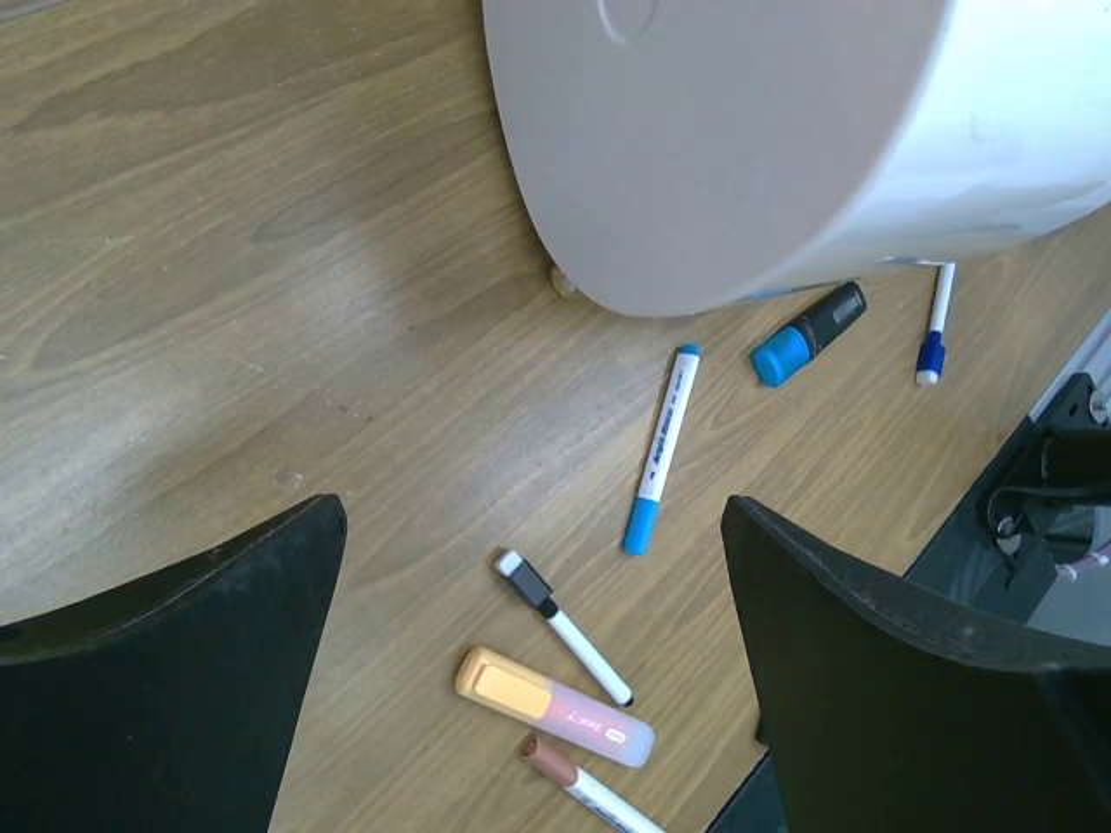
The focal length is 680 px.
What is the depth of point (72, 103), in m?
0.261
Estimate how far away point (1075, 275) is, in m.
0.609
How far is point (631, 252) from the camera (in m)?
0.261
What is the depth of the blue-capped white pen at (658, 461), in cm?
38.3
